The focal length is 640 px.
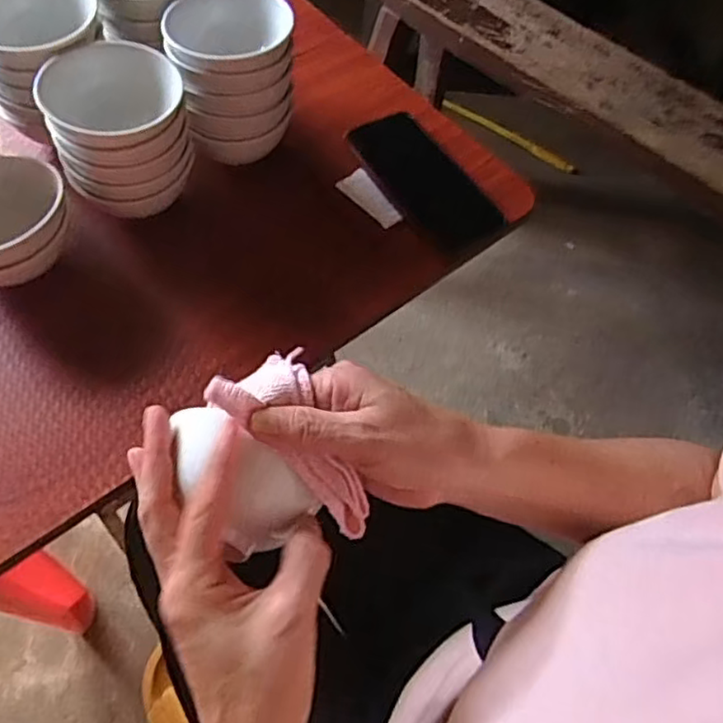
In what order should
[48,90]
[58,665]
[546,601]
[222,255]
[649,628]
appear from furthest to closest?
1. [58,665]
2. [222,255]
3. [48,90]
4. [546,601]
5. [649,628]

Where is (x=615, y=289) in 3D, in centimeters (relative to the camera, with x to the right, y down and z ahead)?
(48.1, -14.2, 122.3)

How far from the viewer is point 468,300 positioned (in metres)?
1.14

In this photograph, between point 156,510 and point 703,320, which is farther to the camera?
point 703,320

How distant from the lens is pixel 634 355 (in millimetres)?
1152

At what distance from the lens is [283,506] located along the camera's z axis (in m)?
0.34

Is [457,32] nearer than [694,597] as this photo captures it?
No

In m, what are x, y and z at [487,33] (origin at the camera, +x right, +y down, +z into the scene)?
(0.150, -0.392, 0.721)

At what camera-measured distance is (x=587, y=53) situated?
0.71 metres

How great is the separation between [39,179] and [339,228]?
0.24m

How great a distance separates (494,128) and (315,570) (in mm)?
1245

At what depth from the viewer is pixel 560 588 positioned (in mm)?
362

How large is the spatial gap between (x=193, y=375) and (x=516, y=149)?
1.08 m

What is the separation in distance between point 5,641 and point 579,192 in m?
1.22

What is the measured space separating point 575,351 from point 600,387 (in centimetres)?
7.3

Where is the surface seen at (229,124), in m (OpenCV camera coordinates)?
(-0.106, -0.189, 0.487)

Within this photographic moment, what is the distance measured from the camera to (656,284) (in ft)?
4.01

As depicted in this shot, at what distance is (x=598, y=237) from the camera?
1269 mm

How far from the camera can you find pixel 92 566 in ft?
3.02

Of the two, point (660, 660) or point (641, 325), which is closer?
point (660, 660)

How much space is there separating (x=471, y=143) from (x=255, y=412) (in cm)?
39.2

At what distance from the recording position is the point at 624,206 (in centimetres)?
127.5

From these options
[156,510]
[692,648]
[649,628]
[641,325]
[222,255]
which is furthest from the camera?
[641,325]
